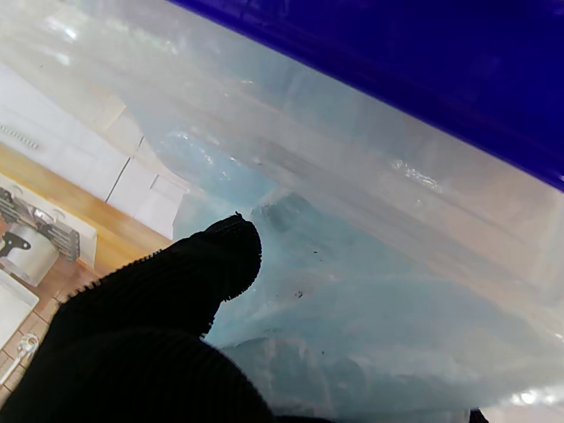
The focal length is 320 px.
Relative to the camera, the spot at (21, 267) sits at a depth of 456 millimeters.
The estimated depth of the spot at (9, 113) from the camera is 509 millimeters.
The actual distance between the spot at (183, 200) and the spot at (30, 165) is close to 246 millimeters.
The distance separating the spot at (9, 113) and the spot at (21, 267) is roughly 241 millimeters.
The spot at (118, 161) and the spot at (74, 198) sit about 82 millimeters from each other.
The camera is separated from the spot at (30, 165) by 490 millimeters.
The camera is separated from the spot at (56, 154) by 492 millimeters.
